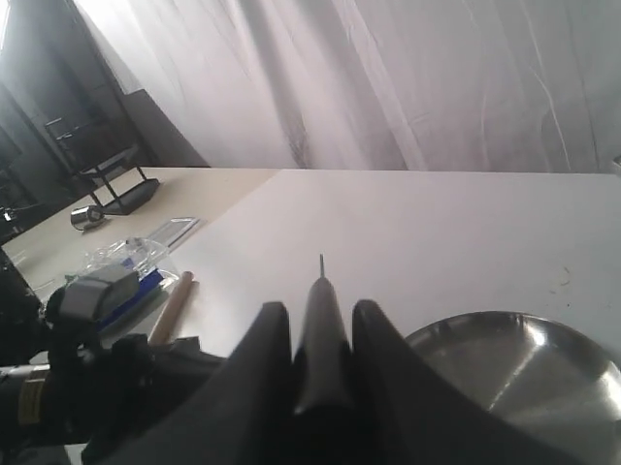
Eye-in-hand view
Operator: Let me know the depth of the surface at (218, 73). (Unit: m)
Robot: About 1.713 m
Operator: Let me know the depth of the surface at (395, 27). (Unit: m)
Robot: About 1.007 m
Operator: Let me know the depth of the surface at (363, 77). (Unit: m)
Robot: About 1.176 m
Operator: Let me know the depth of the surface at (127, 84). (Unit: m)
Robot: About 2.365 m
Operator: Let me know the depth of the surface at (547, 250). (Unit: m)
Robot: About 0.632 m
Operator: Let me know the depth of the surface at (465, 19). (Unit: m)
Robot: About 0.869 m
